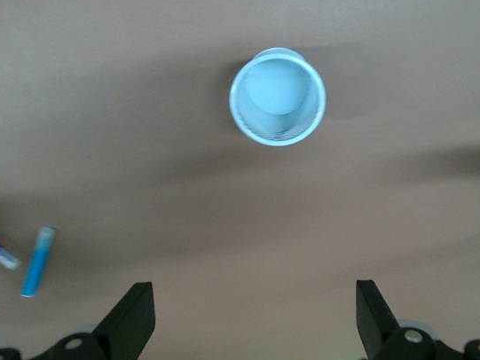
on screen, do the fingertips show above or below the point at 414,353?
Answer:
above
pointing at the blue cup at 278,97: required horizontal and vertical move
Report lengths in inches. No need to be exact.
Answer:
right by 1 inch, up by 4 inches
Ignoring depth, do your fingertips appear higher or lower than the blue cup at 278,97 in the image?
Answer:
lower
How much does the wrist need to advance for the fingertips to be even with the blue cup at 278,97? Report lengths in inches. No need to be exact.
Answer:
10 inches
